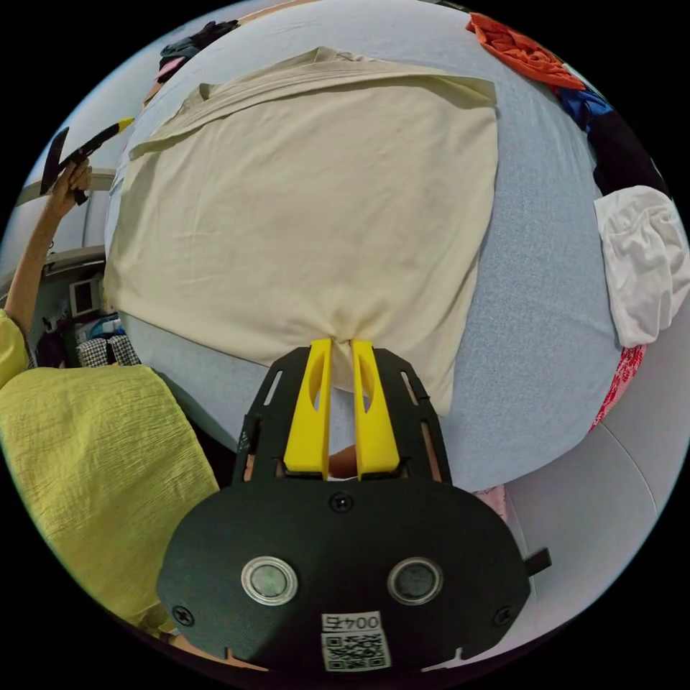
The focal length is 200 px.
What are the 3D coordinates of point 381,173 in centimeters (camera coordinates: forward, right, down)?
(16.0, 3.6, -18.6)

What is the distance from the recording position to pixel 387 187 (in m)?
0.17

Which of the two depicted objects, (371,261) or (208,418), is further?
(208,418)

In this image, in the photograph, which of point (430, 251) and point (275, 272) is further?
point (275, 272)

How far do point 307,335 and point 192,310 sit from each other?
20.6 cm

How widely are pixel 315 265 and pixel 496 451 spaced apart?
1.241 feet

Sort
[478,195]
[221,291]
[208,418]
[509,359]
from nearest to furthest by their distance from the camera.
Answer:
[478,195]
[509,359]
[221,291]
[208,418]

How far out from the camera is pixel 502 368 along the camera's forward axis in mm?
204

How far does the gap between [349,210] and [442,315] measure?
147 millimetres

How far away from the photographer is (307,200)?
0.605 feet

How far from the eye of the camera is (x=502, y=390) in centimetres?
21.3

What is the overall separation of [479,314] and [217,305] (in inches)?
13.27

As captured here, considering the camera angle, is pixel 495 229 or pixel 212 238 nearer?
pixel 495 229

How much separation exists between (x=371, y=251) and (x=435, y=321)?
98 millimetres

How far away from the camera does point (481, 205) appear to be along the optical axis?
15.1 cm

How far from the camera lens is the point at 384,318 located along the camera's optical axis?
0.671 feet

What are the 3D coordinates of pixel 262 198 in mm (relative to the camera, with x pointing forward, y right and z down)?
(189, -102, -185)

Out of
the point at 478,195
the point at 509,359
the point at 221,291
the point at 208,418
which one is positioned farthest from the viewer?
the point at 208,418

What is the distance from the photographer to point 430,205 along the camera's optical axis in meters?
0.16

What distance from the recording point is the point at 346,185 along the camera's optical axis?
17.2cm

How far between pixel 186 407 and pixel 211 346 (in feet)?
0.66

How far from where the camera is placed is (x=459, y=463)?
10.24 inches

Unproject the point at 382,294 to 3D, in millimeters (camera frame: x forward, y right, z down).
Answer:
(200, 36, -58)
